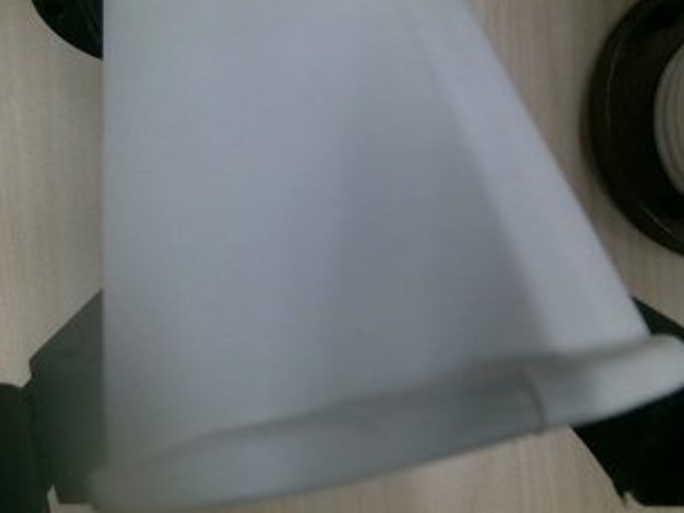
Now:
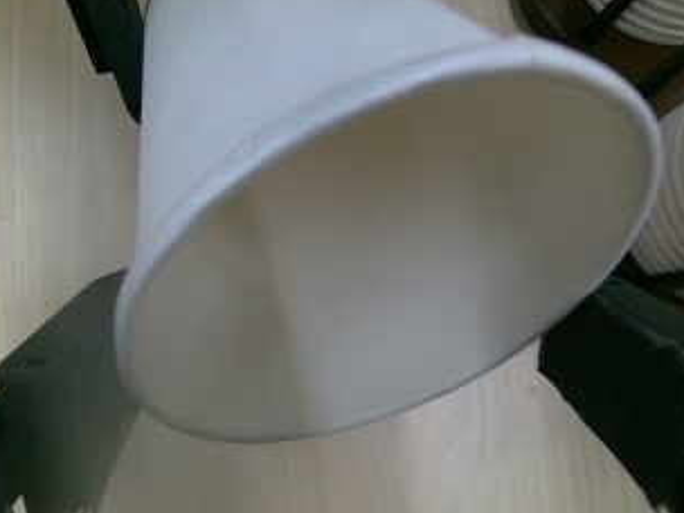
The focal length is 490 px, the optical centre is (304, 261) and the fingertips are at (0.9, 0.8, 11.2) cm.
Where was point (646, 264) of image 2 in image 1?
[681, 182]
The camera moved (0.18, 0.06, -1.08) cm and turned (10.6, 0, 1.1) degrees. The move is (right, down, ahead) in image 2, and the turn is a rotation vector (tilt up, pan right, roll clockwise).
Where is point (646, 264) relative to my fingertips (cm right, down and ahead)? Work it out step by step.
Match in image 1: (681, 182)
Lens distortion: small
With the camera's turn undone = (681, 182) rotated by (-10.6, 0, -1.1) degrees = (675, 266)
Disparity in x = 675 - 646 = 29 px
Pixels from centre = 675 - 304 = 371 px
Depth = (focal length * move right - pixels from centre * move ahead) / disparity = (490 * 0.18 - 371 * (-1.08)) / 29 = (88.2 - (-400.68)) / 29 = 488.88 / 29 = 16.9 cm
Right of the camera ≈ 12.0 cm
Down from the camera ≈ 0.1 cm
Offset = (right, down, depth) - fingertips = (12.0, 0.1, 16.9) - (0.9, 0.8, 11.2) = (11.1, -0.7, 5.7) cm
Would the fingertips close on that exact spot? no
